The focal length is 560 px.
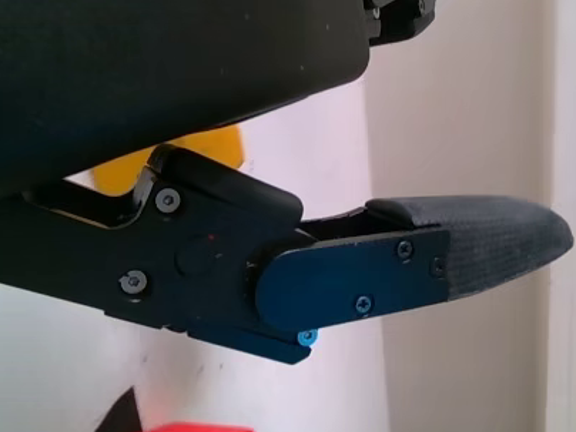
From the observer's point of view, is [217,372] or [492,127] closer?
[217,372]

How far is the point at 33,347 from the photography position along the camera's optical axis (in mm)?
173

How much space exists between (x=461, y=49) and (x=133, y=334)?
343 millimetres

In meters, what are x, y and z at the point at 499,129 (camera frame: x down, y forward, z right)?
(-0.071, 0.444, 0.173)

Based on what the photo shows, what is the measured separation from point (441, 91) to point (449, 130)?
3.3 centimetres

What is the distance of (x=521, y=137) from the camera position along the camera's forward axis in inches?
17.36

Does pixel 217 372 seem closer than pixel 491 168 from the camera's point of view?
Yes

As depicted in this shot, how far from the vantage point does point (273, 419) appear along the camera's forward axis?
321 millimetres

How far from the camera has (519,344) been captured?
0.50 m

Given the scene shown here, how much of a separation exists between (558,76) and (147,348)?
1.147 feet

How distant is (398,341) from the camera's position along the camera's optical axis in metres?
0.53

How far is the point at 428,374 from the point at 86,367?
0.41 metres

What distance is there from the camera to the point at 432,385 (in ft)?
1.76

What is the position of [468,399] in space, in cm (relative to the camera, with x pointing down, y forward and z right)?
(17.7, 53.4, 17.4)

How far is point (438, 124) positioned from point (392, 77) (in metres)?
0.05

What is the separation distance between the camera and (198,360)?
25.3 centimetres

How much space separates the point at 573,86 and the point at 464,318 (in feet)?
0.74

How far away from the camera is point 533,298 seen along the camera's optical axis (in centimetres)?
48.5

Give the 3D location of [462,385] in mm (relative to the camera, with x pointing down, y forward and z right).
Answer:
(162, 530, 167)

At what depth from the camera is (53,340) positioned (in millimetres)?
180
